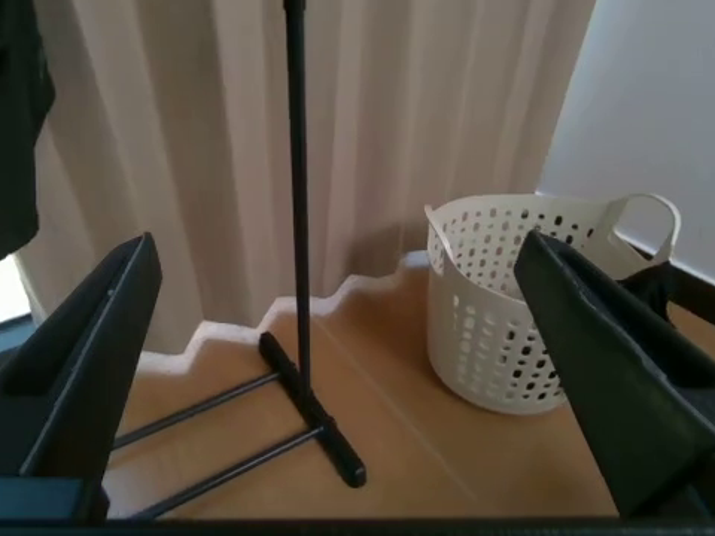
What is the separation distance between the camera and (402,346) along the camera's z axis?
1.172 m

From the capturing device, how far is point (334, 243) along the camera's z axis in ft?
3.838

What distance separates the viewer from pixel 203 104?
0.816 meters

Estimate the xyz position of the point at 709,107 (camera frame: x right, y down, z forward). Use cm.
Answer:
(77.8, -35.7, 116.7)

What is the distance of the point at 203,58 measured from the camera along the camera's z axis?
0.770m

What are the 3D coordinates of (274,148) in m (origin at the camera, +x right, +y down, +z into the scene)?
(-0.170, -0.246, 0.988)

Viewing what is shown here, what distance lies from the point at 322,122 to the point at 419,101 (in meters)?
0.246

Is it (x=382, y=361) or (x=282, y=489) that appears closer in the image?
(x=282, y=489)

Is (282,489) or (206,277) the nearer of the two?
(282,489)

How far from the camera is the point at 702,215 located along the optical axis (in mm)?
1246

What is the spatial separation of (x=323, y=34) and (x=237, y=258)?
18.22 inches

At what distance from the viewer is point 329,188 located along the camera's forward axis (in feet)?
3.489

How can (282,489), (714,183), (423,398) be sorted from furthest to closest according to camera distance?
1. (714,183)
2. (423,398)
3. (282,489)

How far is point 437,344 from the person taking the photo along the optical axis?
40.34 inches

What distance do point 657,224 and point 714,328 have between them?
0.284 m

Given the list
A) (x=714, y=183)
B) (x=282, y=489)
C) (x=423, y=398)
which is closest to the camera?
(x=282, y=489)

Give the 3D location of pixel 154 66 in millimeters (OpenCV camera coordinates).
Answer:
(-338, -336, 779)

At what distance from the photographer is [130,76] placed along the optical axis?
0.742m

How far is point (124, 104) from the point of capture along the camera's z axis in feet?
2.427

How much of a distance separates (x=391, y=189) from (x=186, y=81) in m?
0.537

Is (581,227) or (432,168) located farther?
(432,168)

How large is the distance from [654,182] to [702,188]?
0.340 ft

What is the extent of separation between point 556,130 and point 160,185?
1132 millimetres
